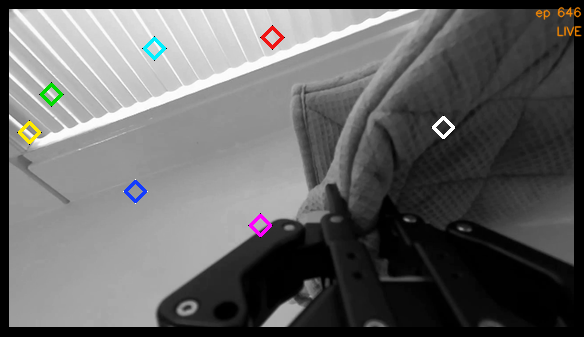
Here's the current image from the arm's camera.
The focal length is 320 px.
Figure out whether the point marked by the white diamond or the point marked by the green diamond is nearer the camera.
The point marked by the white diamond.

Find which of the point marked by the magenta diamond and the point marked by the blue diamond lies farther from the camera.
The point marked by the blue diamond.

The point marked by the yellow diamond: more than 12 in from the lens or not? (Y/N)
Y.

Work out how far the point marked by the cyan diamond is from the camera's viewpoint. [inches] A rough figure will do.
Around 14 in.

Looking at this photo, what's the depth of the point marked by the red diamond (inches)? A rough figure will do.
Around 14 in.

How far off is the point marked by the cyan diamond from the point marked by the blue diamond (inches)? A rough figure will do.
Around 8 in.

